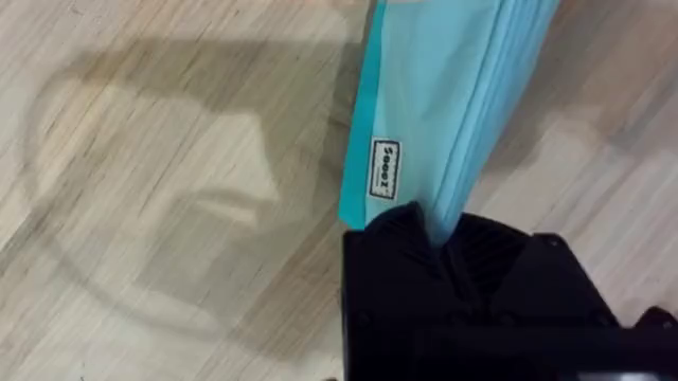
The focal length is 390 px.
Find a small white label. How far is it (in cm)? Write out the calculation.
Position in the image: (386, 168)
Edges: (381, 198), (386, 140)
Span in the image = √((386 − 381)² + (198 − 140)²) = 58 px
Actual span ≈ 3.0 cm
Distance from the camera = focal length × actual span / span in the image = 390 × 3.0 / 58 = 20.2 cm
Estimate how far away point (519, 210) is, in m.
0.289
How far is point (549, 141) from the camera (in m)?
0.283
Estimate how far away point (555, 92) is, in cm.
27.6
